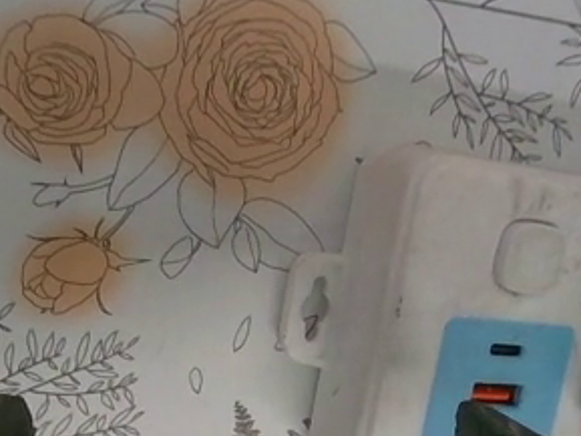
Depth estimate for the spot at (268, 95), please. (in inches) 7.0
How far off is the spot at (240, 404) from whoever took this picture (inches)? 7.4
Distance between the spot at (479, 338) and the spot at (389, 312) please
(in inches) 0.9
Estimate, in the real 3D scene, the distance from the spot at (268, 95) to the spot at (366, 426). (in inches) 3.0
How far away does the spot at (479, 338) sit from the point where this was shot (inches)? 6.7
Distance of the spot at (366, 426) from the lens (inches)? 6.5
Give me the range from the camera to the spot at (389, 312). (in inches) 6.4
